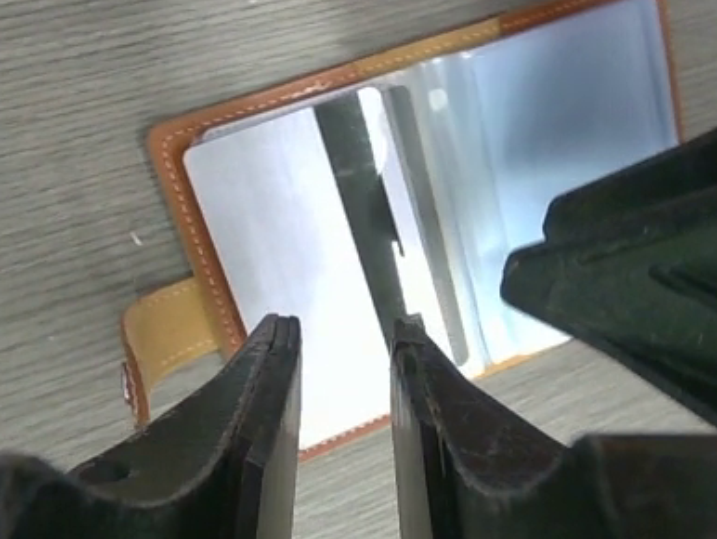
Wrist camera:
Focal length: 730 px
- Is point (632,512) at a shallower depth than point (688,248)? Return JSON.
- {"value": true}
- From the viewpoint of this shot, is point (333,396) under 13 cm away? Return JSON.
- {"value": false}
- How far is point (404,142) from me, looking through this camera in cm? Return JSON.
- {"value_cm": 20}
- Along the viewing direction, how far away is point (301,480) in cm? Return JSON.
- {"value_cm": 22}
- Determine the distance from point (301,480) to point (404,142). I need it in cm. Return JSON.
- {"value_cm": 10}
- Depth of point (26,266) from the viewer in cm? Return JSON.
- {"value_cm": 18}
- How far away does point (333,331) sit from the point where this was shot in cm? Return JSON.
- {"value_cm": 20}
